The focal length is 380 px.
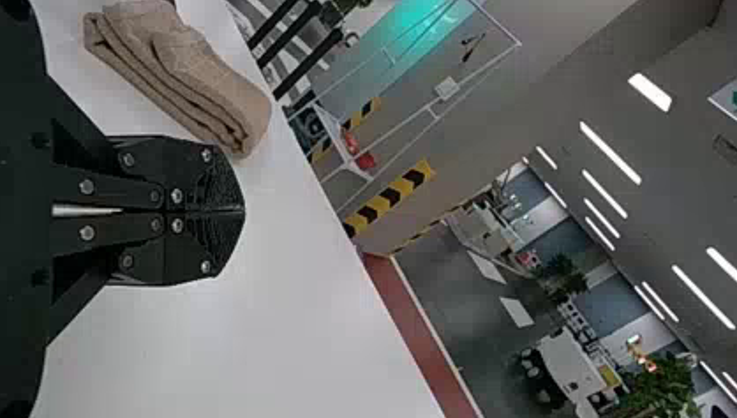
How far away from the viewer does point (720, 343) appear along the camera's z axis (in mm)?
7897

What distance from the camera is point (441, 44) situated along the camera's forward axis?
2.443 metres

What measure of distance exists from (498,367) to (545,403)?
4.078 feet

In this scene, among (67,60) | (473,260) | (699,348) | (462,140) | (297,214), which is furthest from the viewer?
(699,348)

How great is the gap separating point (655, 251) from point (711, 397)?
6298 mm

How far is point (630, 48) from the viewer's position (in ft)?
7.360

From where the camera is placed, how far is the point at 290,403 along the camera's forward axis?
310 mm

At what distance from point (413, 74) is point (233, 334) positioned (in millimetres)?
2435

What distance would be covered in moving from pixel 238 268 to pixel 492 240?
8.303m

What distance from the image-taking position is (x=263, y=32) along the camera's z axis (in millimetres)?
2181

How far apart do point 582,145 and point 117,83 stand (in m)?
7.715

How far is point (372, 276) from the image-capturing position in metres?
2.773

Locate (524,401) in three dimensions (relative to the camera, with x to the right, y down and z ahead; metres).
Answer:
(1.596, 1.967, 3.875)

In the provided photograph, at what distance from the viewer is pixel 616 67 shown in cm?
234.4

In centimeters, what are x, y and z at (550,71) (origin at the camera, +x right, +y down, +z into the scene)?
(99.8, -75.3, 206.8)

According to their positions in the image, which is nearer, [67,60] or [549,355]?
[67,60]

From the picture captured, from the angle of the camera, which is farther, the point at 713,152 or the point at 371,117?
the point at 713,152

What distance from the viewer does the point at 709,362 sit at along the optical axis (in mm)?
10166

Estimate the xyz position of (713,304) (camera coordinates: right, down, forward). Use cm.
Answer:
(596.4, 164.8, 651.0)

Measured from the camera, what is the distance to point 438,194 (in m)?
2.650

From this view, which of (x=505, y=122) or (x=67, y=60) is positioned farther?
(x=505, y=122)

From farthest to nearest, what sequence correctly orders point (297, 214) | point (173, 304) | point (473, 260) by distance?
point (473, 260) → point (297, 214) → point (173, 304)

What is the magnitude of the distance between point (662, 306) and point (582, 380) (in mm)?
9015
